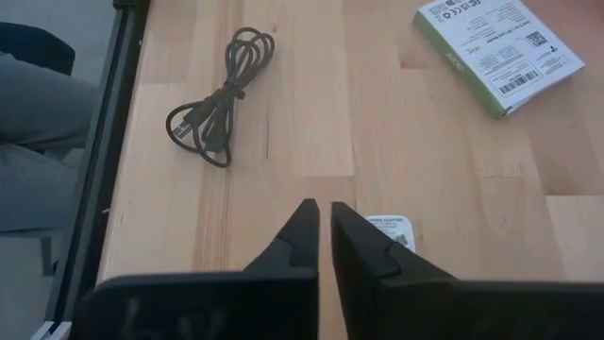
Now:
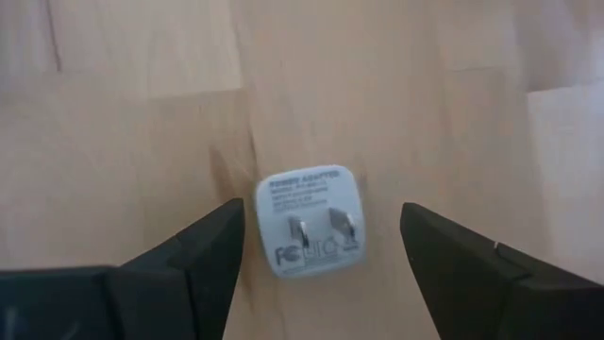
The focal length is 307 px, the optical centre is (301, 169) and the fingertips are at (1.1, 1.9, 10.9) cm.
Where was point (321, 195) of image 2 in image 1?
[392, 230]
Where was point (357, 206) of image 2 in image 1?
[411, 238]
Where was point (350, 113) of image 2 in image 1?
[414, 194]
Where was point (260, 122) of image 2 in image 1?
[361, 193]
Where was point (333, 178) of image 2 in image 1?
[399, 221]
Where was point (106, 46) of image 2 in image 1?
[289, 149]
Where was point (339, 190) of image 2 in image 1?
[402, 228]
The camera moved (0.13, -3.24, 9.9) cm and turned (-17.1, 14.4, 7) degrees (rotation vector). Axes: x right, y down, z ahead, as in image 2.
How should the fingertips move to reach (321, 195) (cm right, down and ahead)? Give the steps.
Same point in image 1: (392, 230)
Lens distortion: small
Corrected for the turn = (392, 230) rotated by (17.1, -14.4, -7) degrees = (312, 130)
Disparity in y = 130 - 195 = -65 px
Pixels from centre = 130 - 169 = -39 px
Depth = (focal length * move down - pixels from centre * move ahead) / disparity = (307 * (-3.24) - (-39) * 9.9) / (-65) = (-994.68 - (-386.1)) / (-65) = -608.58 / (-65) = 9.4 cm
Right of the camera = (x - centre x) * depth / focal length = (321 - 301) * 9.4 / 307 = 0.6 cm
Down from the camera = (y - centre y) * depth / focal length = (195 - 169) * 9.4 / 307 = 0.8 cm
From the fingertips = (right, down, depth) - fingertips = (0.6, 0.8, 9.4) - (1.1, 1.9, 10.9) = (-0.5, -1.1, -1.5) cm
Between the fingers? maybe
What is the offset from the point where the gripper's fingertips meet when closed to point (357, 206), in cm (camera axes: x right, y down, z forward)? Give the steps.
Same point in image 1: (411, 238)
Lens distortion: small
Corrected for the turn = (411, 238) rotated by (17.1, -14.4, -7) degrees = (330, 135)
Disparity in y = 135 - 206 = -71 px
Pixels from centre = 135 - 169 = -34 px
Depth = (focal length * move down - pixels from centre * move ahead) / disparity = (307 * (-3.24) - (-34) * 9.9) / (-71) = (-994.68 - (-336.6)) / (-71) = -658.08 / (-71) = 9.3 cm
Right of the camera = (x - centre x) * depth / focal length = (357 - 301) * 9.3 / 307 = 1.7 cm
Down from the camera = (y - centre y) * depth / focal length = (206 - 169) * 9.3 / 307 = 1.1 cm
From the fingertips = (right, down, depth) - fingertips = (1.7, 1.1, 9.3) - (1.1, 1.9, 10.9) = (0.6, -0.8, -1.6) cm
Between the fingers? maybe
